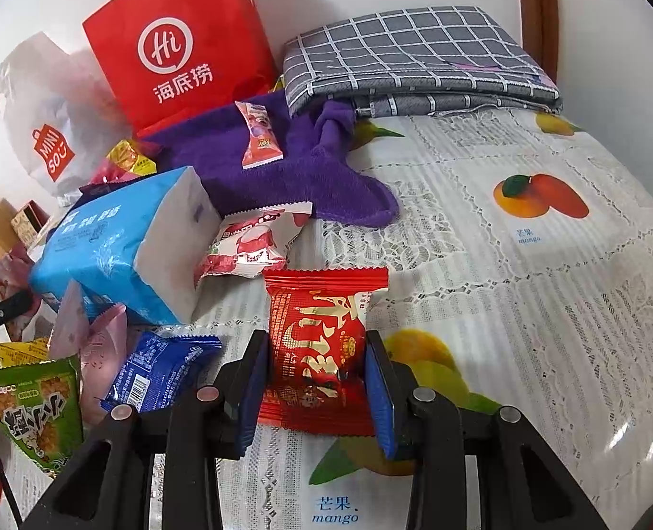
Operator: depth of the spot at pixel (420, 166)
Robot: Roughly 8.2 in.
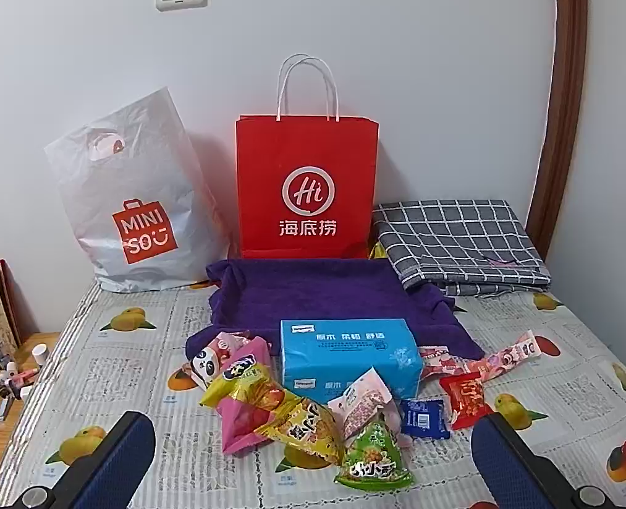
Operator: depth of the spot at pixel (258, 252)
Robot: Roughly 25.5 in.
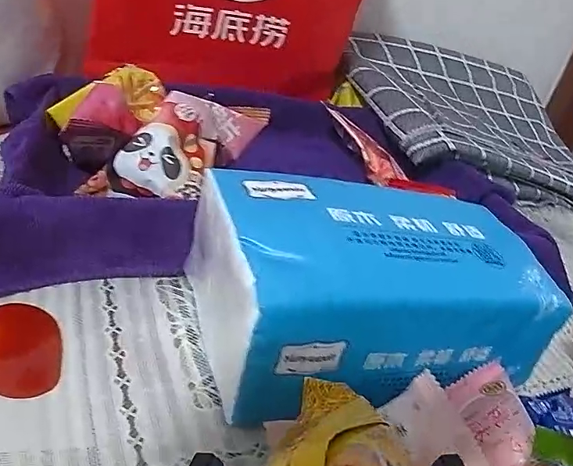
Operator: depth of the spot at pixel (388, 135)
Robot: Roughly 16.4 in.
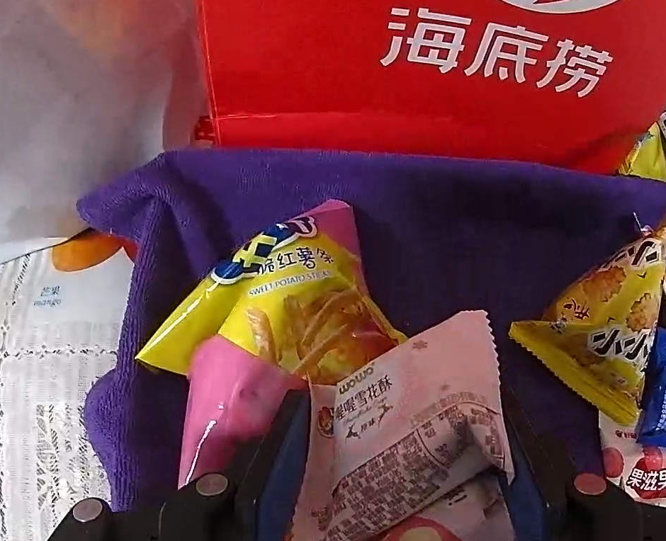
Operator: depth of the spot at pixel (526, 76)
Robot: Roughly 6.0 in.
